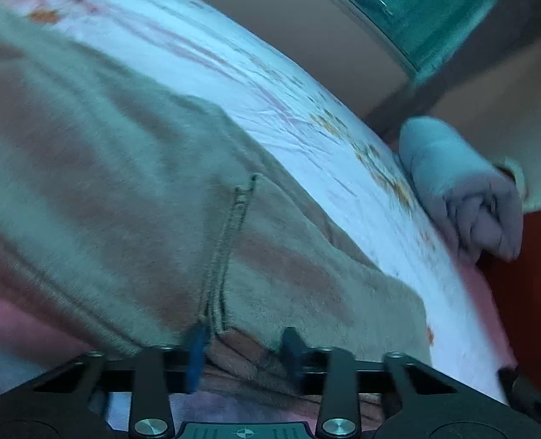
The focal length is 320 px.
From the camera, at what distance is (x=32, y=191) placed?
4.57 inches

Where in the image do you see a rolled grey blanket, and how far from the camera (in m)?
[464,193], 0.887 m

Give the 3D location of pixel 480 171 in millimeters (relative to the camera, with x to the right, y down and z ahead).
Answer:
(666, -173, 854)

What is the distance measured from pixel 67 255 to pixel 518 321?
135.3 cm

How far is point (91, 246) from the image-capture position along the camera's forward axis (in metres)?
0.124

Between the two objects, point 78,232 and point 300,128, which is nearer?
point 78,232

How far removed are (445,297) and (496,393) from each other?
12.52 inches

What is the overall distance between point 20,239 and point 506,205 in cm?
120.6

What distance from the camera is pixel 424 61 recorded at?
1633 mm

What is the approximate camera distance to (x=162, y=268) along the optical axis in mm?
142

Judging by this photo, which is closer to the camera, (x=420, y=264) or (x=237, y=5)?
(x=420, y=264)

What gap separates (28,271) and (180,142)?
5.76 inches

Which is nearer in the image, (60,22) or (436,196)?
(60,22)

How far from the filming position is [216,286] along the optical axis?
152mm

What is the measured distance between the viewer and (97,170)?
147 millimetres

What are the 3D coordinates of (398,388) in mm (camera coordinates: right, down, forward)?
(35, 44, 73)

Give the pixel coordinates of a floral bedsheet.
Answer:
(245, 69)

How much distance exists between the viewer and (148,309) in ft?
0.413

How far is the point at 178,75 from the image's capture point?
1.130ft
